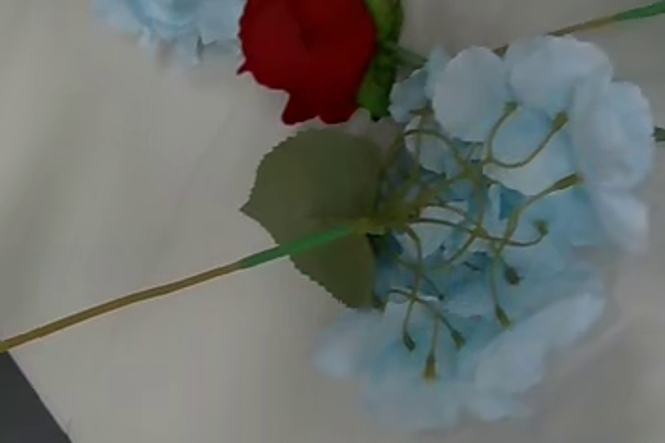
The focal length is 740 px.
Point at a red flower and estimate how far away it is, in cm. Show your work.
Location: (307, 19)
Edge pixels: (241, 27), (374, 27)
Apparent size = 374 - 241 = 133 px
Real size ≈ 5.7 cm
Distance = focal length * real size / apparent size = 740 * 5.7 / 133 = 31.7 cm
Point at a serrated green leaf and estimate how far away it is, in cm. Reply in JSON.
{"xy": [305, 183], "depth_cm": 33.0}
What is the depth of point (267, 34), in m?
0.31
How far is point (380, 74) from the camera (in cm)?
31.4
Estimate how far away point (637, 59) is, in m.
0.28
